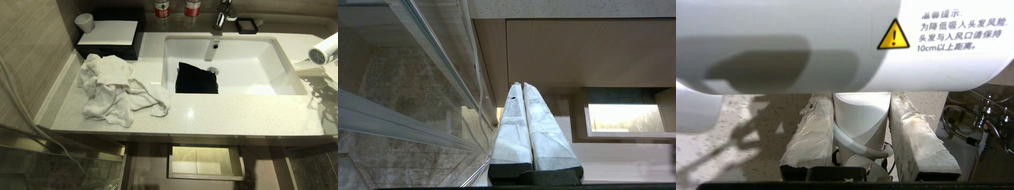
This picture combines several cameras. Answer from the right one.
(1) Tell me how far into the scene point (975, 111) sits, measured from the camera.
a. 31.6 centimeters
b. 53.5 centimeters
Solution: b
